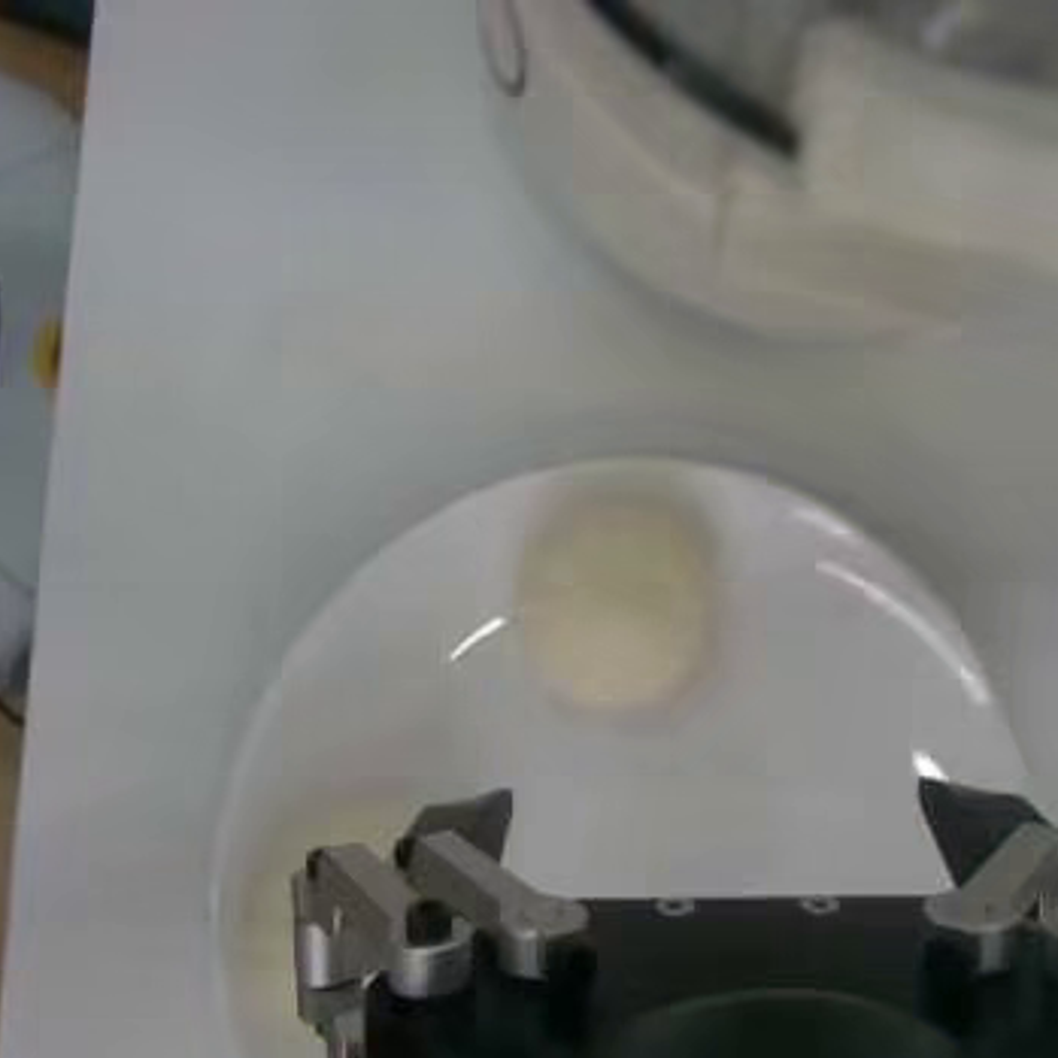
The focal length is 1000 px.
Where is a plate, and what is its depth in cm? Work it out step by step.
Pixel: (741, 792)
Opposite edges: (216, 867), (941, 607)
Apparent size = sqrt((941 - 216)**2 + (867 - 607)**2) = 770 px
Real size ~ 28.7 cm
Depth = focal length * real size / apparent size = 1000 * 28.7 / 770 = 37.3 cm
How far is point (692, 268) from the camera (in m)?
0.38
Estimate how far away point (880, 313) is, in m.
0.30
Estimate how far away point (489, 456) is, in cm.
40.3
